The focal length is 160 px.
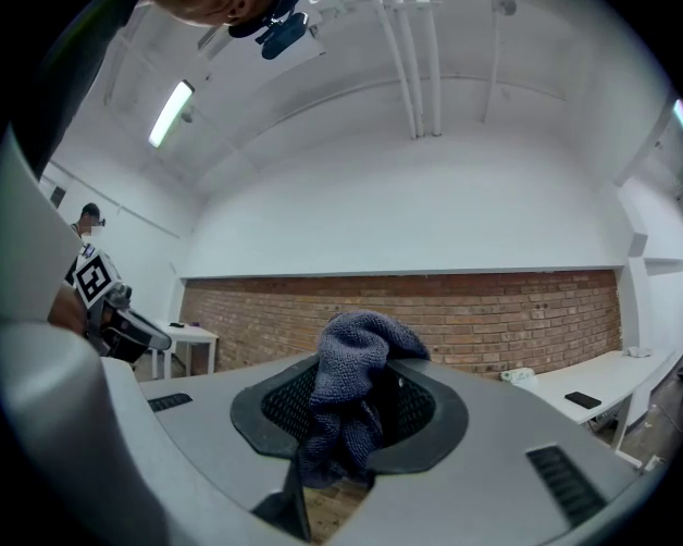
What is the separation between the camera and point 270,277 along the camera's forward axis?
1.499 metres

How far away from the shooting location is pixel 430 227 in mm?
914

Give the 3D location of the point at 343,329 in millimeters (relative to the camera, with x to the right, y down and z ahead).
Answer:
(1, 32, 90)

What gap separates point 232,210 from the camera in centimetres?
197.1

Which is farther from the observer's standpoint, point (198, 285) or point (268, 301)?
point (198, 285)

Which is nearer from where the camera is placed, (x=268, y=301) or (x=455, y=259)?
(x=455, y=259)

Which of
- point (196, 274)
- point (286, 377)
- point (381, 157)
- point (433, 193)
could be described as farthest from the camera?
point (196, 274)

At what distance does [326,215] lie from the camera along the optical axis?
1243 mm

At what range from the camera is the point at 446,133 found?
1.092 metres

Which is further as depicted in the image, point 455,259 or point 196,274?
point 196,274

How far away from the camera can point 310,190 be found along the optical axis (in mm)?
1411

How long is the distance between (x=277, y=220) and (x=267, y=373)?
1602mm

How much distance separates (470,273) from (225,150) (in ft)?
10.325

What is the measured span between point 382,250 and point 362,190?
54.3 cm

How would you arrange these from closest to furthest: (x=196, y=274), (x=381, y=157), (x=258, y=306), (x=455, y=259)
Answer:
1. (x=455, y=259)
2. (x=381, y=157)
3. (x=258, y=306)
4. (x=196, y=274)

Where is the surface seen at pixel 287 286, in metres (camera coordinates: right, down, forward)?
(-0.466, 0.118, 1.389)

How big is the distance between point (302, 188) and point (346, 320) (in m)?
1.656

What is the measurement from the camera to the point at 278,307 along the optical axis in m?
1.357

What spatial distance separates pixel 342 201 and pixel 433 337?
1152 mm

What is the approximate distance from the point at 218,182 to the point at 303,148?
1.773m

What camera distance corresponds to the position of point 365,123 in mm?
1417

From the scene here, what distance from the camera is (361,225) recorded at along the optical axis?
1.099 meters

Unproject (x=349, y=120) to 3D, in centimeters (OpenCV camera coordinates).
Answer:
(6.8, -163.9, 138.4)
